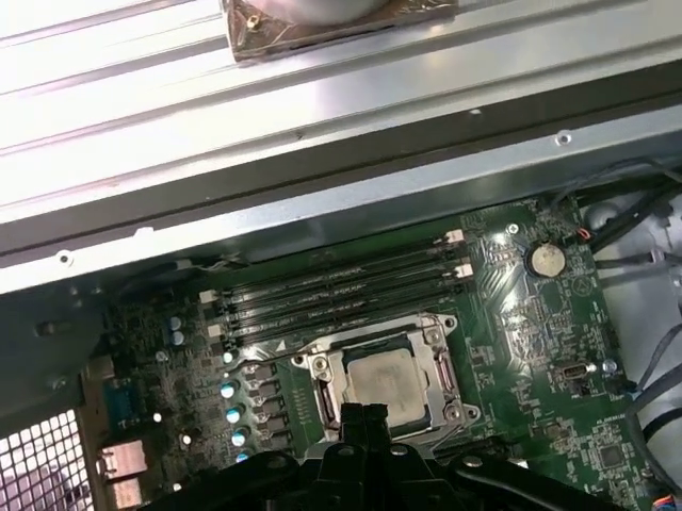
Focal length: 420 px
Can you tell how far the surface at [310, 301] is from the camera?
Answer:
Approx. 25.7 centimetres.
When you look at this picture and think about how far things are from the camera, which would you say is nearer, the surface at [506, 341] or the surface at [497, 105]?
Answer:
The surface at [497, 105].
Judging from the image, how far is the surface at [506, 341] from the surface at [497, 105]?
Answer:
Approx. 18.0 centimetres.
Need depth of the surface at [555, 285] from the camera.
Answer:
Approx. 25.7 centimetres.
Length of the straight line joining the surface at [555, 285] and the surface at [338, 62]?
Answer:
Approx. 20.7 centimetres.
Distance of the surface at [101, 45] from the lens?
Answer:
Approx. 29.9 centimetres.
